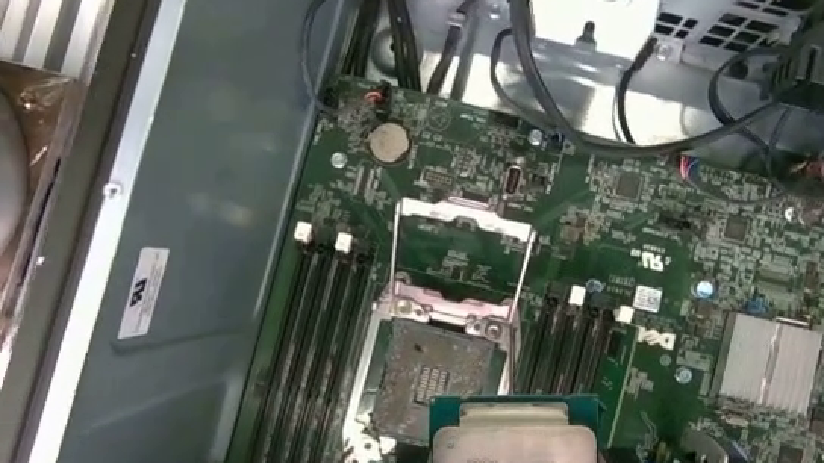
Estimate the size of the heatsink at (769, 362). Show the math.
Real size ≈ 4.6 cm
Edges: (722, 352), (815, 373)
Size in the image = √((815 − 722)² + (373 − 352)²) = 95 px
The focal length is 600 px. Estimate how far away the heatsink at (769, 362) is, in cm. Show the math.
Depth = focal length × real size ÷ size in the image = 600 × 4.6 ÷ 95 = 29.1 cm
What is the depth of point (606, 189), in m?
0.31
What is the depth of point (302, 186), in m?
0.31
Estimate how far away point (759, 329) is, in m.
0.29
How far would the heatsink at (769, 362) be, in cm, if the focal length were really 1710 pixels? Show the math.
Depth = focal length × real size ÷ size in the image = 1710 × 4.6 ÷ 95 = 82.8 cm
